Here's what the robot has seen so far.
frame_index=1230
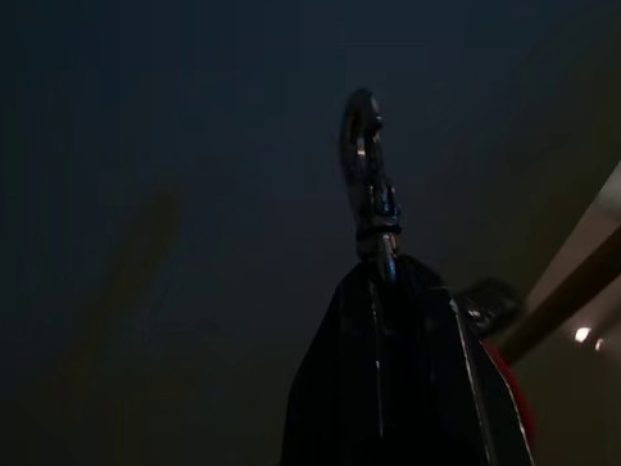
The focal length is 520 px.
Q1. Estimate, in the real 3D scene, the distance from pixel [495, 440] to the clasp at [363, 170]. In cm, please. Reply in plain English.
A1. A string stretched from pixel [495, 440] to the clasp at [363, 170] would measure 6.1 centimetres.

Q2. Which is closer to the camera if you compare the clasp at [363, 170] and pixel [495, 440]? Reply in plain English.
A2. Of pixel [495, 440] and the clasp at [363, 170], the one nearer the lens is pixel [495, 440].

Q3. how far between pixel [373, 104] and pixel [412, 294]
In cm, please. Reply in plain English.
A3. The 3D distance between pixel [373, 104] and pixel [412, 294] comes to 4.6 centimetres.

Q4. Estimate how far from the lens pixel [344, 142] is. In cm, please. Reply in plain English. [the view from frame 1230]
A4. Seen from the camera, pixel [344, 142] lies at a depth of 11.4 centimetres.

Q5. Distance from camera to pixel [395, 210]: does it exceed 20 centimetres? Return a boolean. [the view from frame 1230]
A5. false

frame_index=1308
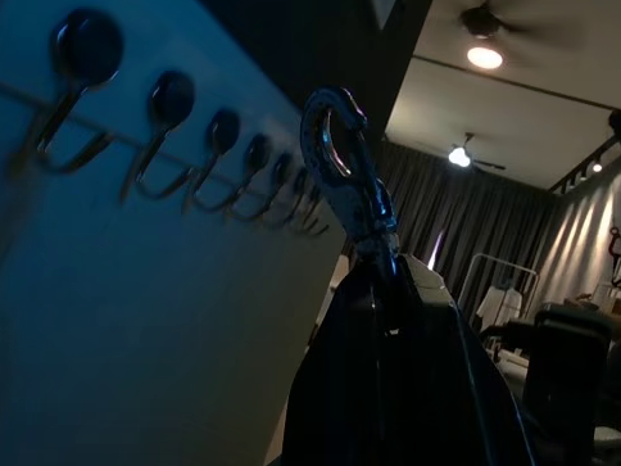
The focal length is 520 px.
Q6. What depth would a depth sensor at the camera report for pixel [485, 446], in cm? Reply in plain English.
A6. The depth at pixel [485, 446] is 6.4 centimetres.

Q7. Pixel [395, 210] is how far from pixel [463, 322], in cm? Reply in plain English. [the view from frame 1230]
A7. In the real scene, pixel [463, 322] and pixel [395, 210] are separated by 3.6 centimetres, point to point.

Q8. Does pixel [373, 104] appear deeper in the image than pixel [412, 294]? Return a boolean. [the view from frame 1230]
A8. true

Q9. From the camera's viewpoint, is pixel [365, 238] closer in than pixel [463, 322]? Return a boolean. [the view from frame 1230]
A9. false

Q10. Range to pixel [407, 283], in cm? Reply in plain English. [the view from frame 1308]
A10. Pixel [407, 283] lies at roughly 8.9 centimetres from the camera.

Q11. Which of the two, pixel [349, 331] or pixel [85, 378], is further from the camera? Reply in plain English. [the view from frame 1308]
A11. Comparing how far pixel [349, 331] and pixel [85, 378] are from the camera, the farther is pixel [85, 378].

